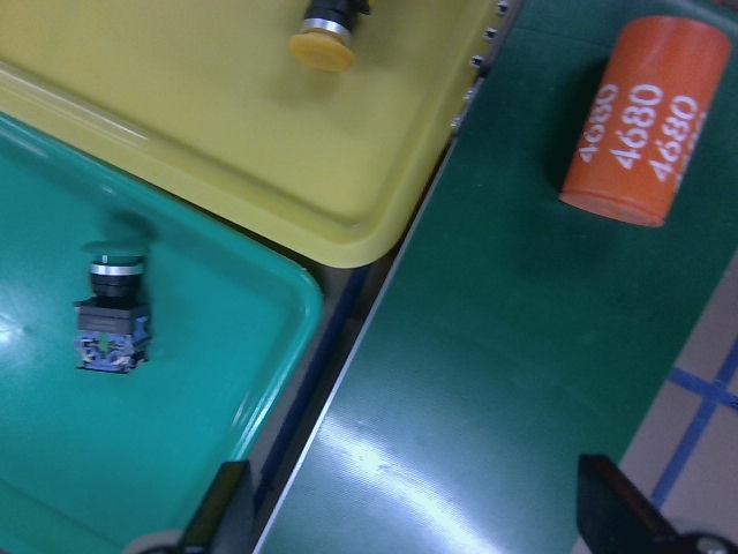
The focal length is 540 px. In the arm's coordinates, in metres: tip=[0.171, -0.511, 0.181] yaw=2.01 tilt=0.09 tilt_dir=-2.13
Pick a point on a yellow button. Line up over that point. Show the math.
Yellow button: pixel (316, 49)
Going straight down, the gripper lands at: (407, 383)
Gap right in the picture: about -0.048 m
Gap up in the picture: about 0.184 m
Picture right, in the arm's axes = (cos(yaw), sin(yaw)) = (cos(2.01), sin(2.01)) = (-0.425, 0.905)
Picture up, in the arm's axes = (-sin(yaw), cos(yaw)) = (-0.905, -0.425)
Move = gap right * picture right + gap up * picture up = -0.048 * (-0.425, 0.905) + 0.184 * (-0.905, -0.425) = (-0.146, -0.122) m
Target = tip + move = (0.171, -0.511) + (-0.146, -0.122) = (0.025, -0.633) m
Length of the move = sqrt((-0.146)^2 + (-0.122)^2) = 0.190 m
Lined up already (within 0.02 m)? 0.190 >= 0.02, so no
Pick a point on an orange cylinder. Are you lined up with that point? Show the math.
Orange cylinder: pixel (664, 69)
Going straight down, the gripper lands at: (407, 383)
Gap right in the picture: about 0.108 m
Gap up in the picture: about 0.140 m
Picture right, in the arm's axes = (cos(yaw), sin(yaw)) = (cos(2.01), sin(2.01)) = (-0.425, 0.905)
Picture up, in the arm's axes = (-sin(yaw), cos(yaw)) = (-0.905, -0.425)
Move = gap right * picture right + gap up * picture up = 0.108 * (-0.425, 0.905) + 0.140 * (-0.905, -0.425) = (-0.173, 0.038) m
Target = tip + move = (0.171, -0.511) + (-0.173, 0.038) = (-0.002, -0.473) m
Length of the move = sqrt((-0.173)^2 + 0.038^2) = 0.177 m
Lined up (within 0.02 m)? 0.177 >= 0.02, so no
